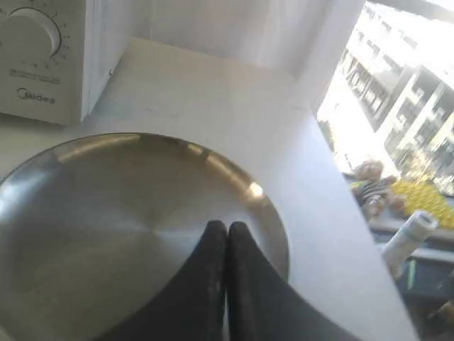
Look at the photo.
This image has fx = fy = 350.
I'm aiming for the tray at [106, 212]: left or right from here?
Left
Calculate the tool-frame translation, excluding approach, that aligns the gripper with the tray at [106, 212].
4.1 in to the left / 3.3 in down
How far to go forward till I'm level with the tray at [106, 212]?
7.0 in
